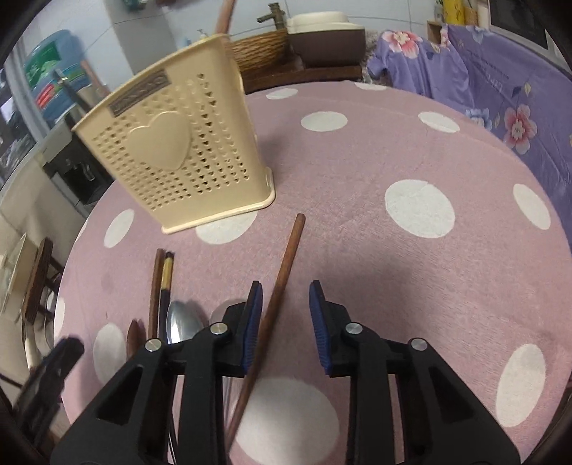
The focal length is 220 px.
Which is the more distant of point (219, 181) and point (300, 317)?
Point (219, 181)
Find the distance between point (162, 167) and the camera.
155mm
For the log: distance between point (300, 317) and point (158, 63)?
192mm
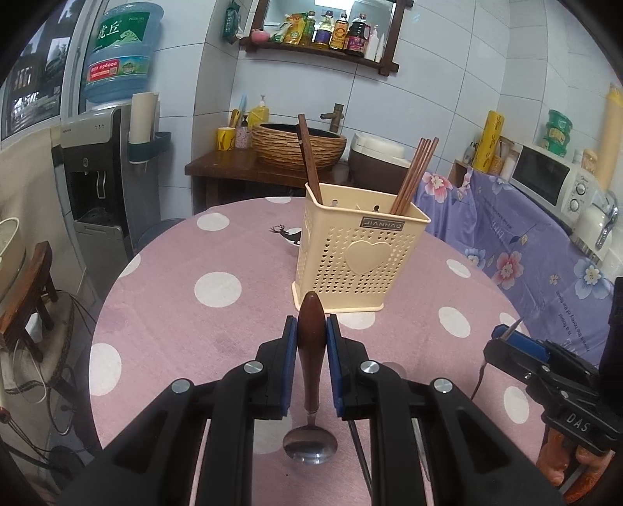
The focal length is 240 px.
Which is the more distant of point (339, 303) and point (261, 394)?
Point (339, 303)
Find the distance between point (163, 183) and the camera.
826mm
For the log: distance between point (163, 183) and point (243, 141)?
410mm
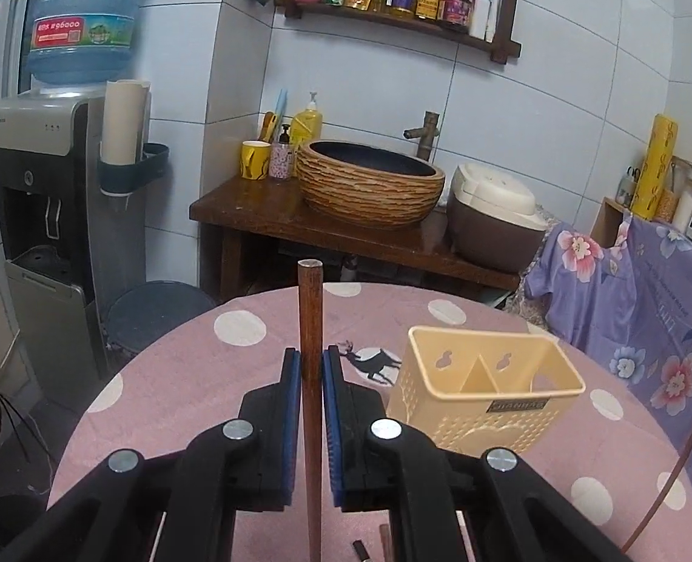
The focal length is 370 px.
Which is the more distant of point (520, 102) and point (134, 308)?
Point (520, 102)
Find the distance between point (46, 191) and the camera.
575mm
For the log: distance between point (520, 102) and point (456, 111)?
232mm
